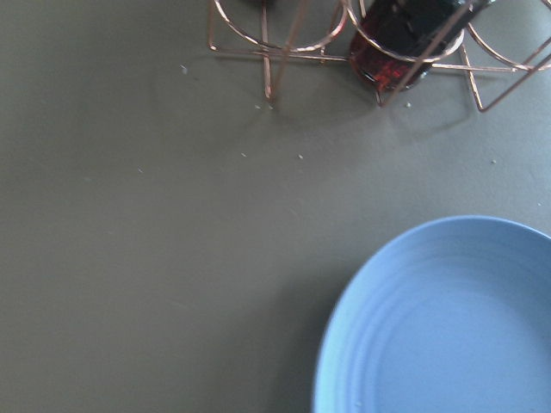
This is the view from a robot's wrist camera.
Pick the nearer of point x=308, y=268 and point x=464, y=192.

Point x=308, y=268

How far from the camera would you say point x=324, y=140 is? In inches, please.

11.6 inches

Compute the norm of the vector from point x=355, y=149 to point x=464, y=192. In inches, please.

3.5 inches

What's the range from the camera to point x=355, y=149? In inches, please.

11.7 inches

